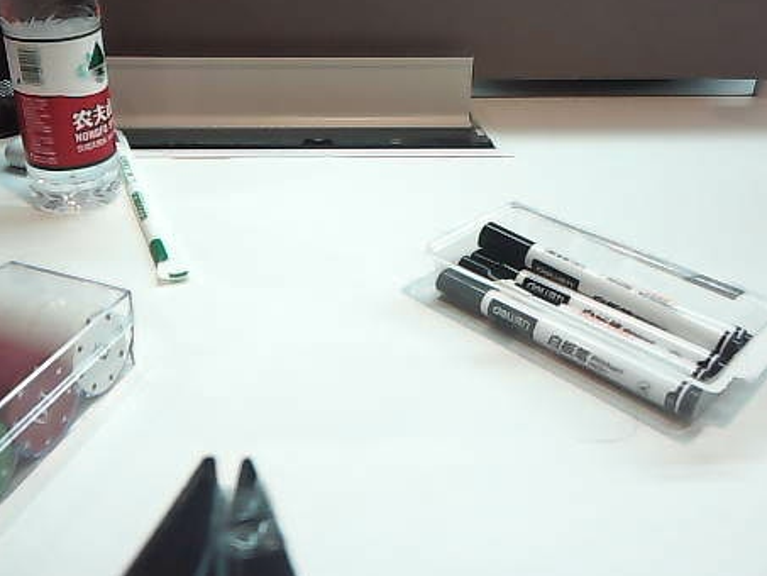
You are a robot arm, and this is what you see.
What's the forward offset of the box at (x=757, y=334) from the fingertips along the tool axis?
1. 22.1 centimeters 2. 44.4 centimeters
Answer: 1
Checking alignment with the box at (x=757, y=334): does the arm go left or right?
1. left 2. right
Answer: 2
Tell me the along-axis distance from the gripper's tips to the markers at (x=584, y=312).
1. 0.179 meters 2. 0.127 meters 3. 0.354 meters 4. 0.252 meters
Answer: 4
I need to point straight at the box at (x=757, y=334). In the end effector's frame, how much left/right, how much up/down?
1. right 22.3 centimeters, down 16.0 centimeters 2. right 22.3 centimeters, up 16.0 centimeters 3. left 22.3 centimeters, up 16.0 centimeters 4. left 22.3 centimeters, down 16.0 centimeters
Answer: 1
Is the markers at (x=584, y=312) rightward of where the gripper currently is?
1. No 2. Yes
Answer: 2
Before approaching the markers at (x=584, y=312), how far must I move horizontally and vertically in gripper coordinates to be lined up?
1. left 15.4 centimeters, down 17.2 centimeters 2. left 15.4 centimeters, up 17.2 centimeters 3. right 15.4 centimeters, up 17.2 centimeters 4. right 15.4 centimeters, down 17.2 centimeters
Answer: 4
